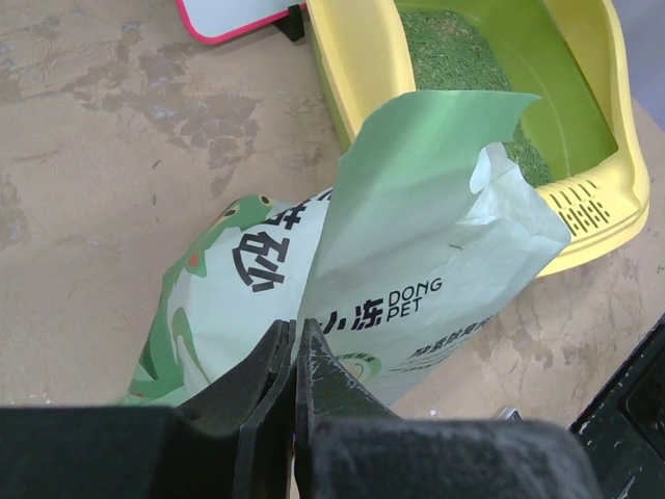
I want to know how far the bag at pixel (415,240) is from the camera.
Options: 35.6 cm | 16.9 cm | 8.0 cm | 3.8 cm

16.9 cm

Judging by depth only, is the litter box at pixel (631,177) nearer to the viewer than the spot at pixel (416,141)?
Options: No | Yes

No

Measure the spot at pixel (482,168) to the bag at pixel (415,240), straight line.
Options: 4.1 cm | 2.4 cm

4.1 cm

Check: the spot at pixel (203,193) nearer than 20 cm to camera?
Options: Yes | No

No

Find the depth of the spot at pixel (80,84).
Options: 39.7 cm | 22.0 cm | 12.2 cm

39.7 cm

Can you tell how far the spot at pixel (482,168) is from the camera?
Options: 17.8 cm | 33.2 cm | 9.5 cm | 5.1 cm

17.8 cm

